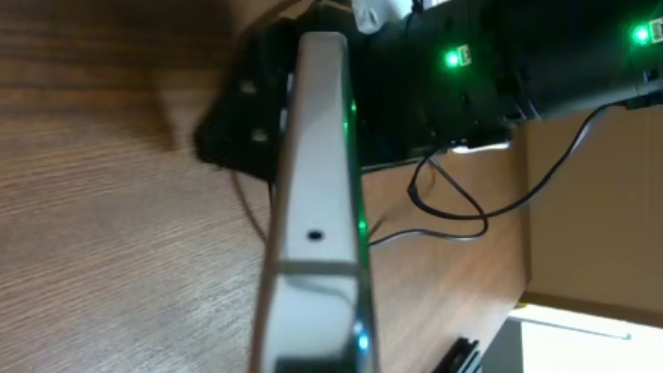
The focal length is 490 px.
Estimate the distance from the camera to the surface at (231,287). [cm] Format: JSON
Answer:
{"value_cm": 29.2}
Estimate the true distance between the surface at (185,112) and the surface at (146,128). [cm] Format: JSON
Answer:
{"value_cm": 2.6}
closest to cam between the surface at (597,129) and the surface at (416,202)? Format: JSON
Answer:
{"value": "surface at (416,202)"}
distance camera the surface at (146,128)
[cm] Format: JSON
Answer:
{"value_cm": 24.7}
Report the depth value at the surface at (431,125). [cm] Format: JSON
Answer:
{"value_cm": 20.1}
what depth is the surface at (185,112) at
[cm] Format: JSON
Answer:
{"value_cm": 26.6}
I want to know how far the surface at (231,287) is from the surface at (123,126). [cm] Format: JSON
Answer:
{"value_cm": 11.2}
